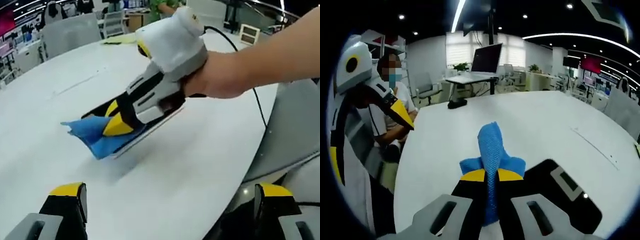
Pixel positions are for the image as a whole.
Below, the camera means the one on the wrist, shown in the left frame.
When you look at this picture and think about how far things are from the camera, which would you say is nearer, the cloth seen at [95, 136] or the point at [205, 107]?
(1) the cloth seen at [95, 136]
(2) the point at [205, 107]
1

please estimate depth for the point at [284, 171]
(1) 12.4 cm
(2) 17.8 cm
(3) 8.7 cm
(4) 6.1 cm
2

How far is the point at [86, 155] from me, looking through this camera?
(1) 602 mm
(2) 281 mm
2

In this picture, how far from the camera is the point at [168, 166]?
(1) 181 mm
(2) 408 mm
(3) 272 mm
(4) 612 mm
3

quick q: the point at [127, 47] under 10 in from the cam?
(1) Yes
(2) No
2

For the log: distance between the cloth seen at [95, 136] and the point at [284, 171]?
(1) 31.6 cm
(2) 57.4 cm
1

